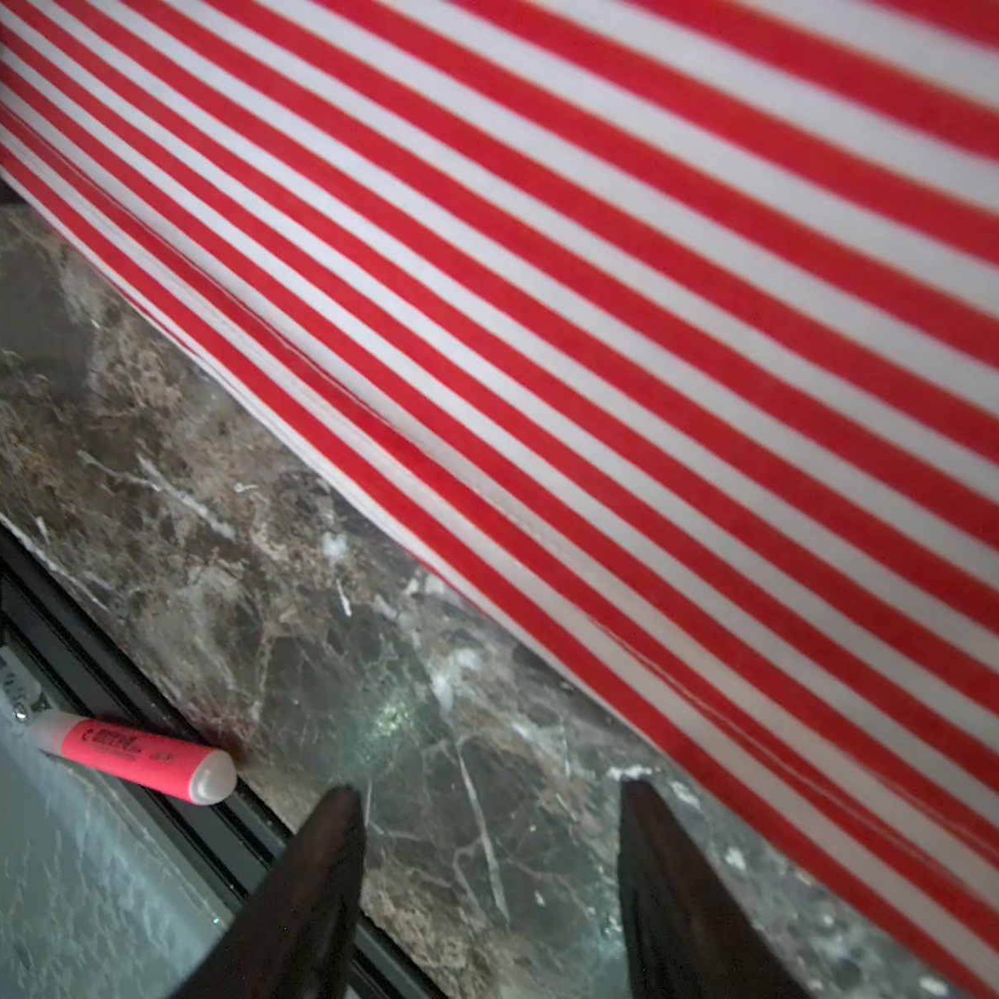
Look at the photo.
the pink highlighter near (133, 748) left/right from fingers (millimeters; positive means left): 127
fingertip plane to the pink highlighter near (133, 748) (millimeters): 82
